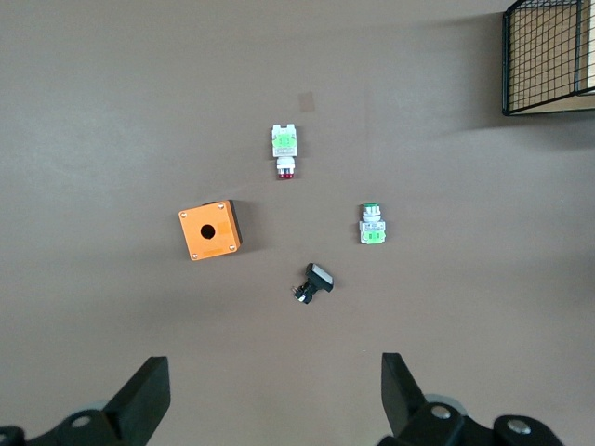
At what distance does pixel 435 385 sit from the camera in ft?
2.114

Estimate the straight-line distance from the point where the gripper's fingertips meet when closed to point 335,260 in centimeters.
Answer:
44.9

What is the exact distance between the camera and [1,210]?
23.15 inches

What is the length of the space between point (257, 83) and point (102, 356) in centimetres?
53.8

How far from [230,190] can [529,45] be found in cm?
49.2

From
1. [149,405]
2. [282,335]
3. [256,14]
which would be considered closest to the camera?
[149,405]

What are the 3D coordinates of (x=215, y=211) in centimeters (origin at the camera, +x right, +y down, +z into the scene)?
(-12.5, -2.3, 53.0)

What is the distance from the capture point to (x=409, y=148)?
0.582 meters

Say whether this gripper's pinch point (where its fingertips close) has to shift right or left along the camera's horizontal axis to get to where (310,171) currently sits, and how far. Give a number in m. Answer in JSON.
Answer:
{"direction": "right", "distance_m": 0.027}

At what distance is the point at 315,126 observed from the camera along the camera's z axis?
1.887 feet

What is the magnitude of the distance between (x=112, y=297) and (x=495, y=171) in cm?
67.9

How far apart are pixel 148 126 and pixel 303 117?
248mm

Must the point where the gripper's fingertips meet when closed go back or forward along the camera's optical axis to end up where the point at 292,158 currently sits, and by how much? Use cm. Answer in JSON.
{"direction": "forward", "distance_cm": 39.5}

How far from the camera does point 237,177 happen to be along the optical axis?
58.5 centimetres

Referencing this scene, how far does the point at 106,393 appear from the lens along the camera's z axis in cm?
63.9

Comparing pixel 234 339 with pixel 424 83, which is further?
pixel 234 339

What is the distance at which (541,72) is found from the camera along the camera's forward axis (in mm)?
486

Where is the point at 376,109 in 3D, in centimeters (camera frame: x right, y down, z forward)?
(12.2, -18.8, 57.2)

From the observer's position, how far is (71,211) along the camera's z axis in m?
0.590

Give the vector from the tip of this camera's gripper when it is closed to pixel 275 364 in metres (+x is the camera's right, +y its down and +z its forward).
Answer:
(-0.033, 0.181, 0.470)

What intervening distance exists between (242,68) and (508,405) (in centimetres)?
74.9

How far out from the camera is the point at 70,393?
0.638m

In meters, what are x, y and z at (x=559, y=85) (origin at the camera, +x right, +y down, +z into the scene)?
(0.334, -0.182, 0.461)

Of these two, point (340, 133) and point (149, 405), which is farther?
point (340, 133)

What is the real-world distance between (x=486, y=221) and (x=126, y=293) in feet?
2.037

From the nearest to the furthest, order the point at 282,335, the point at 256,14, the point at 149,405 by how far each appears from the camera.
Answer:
the point at 149,405 → the point at 256,14 → the point at 282,335

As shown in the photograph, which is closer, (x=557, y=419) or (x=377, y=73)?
(x=377, y=73)
